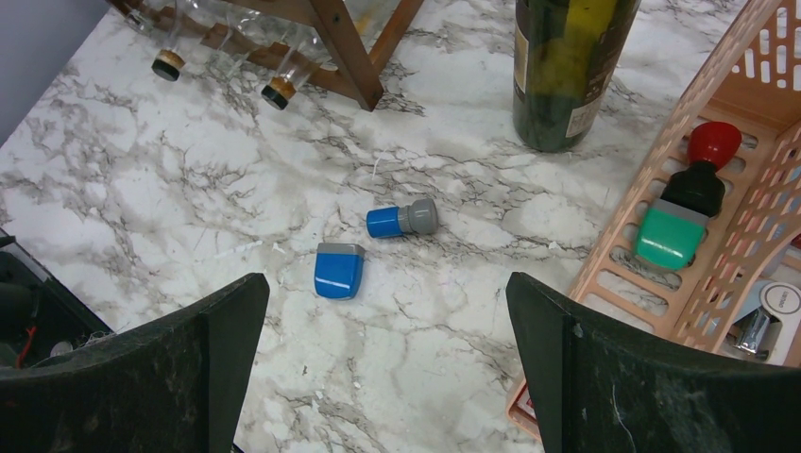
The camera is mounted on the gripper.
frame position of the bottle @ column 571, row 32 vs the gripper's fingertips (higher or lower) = Higher
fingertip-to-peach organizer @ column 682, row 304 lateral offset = Right 23.2 cm
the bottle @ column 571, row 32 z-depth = 24.6 cm
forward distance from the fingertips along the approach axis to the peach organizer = 8.3 cm
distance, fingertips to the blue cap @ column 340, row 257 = 24.6 cm
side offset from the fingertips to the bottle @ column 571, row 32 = Right 10.8 cm
